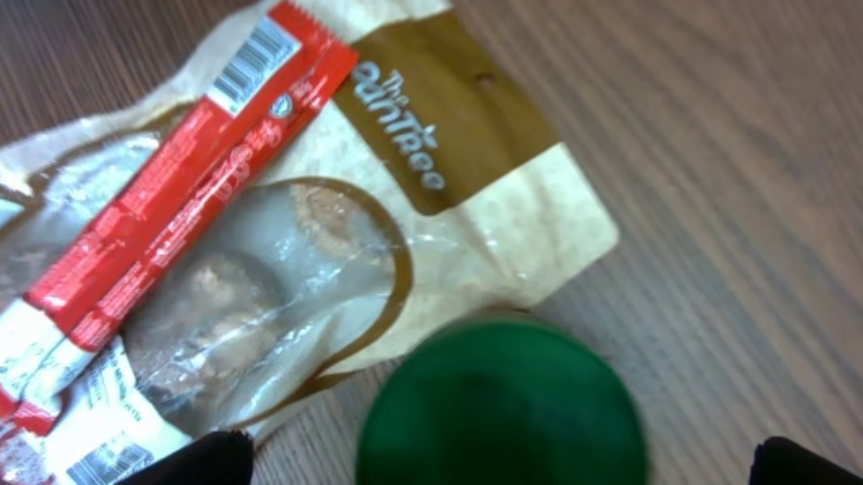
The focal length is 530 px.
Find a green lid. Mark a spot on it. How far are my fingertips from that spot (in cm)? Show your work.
Where the fingertips would meet: pixel (501, 461), depth ≈ 9.5 cm
Green lid: pixel (502, 463), depth ≈ 11.1 cm
Forward = object depth - fingertip depth = 11.1 - 9.5 = 1.6 cm
Right of the fingertips ≈ 0.0 cm
Down from the fingertips ≈ 0.6 cm
Total distance = sqrt(forward^2 + right^2 + down^2) = sqrt(1.6^2 + 0.0^2 + 0.6^2) = 1.7 cm
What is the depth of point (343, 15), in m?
0.19
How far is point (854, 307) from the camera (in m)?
0.20
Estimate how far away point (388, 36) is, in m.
0.19
